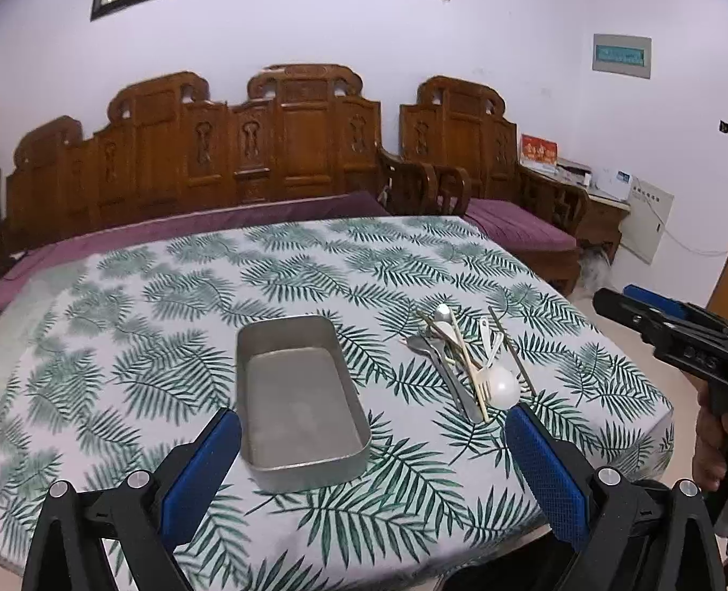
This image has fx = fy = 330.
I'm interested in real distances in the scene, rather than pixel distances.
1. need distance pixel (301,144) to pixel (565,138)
5 feet
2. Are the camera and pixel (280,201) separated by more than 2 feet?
Yes
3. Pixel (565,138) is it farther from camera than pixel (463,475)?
Yes
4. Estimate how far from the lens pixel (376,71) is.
4 feet
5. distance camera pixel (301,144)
4 feet
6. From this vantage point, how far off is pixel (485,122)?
5 feet
